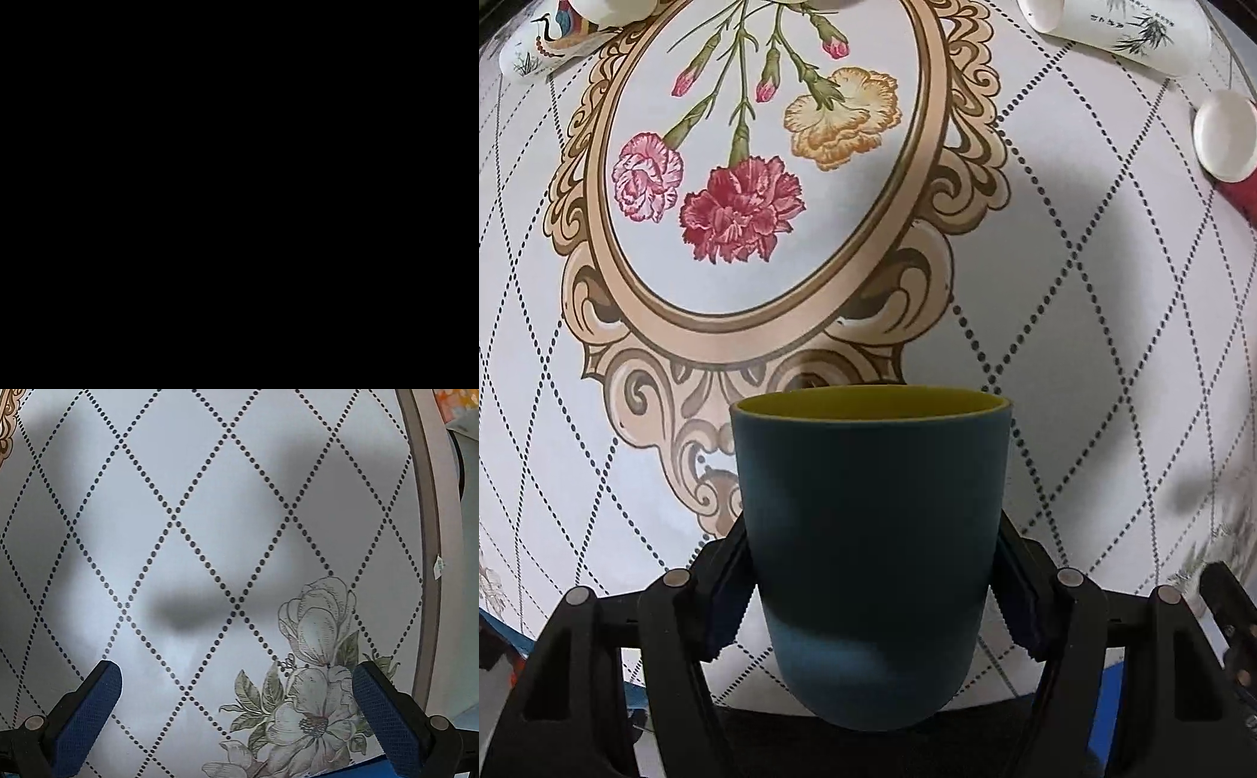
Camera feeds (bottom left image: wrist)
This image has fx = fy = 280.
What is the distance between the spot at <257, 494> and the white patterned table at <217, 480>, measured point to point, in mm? Roughly 28 millimetres.
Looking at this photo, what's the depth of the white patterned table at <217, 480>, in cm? It's 17.0 centimetres away.
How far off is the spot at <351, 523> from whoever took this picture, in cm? It's 17.7 centimetres away.
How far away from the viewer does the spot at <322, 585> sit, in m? The depth is 0.180 metres.
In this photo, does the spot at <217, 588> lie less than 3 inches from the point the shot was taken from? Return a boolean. false
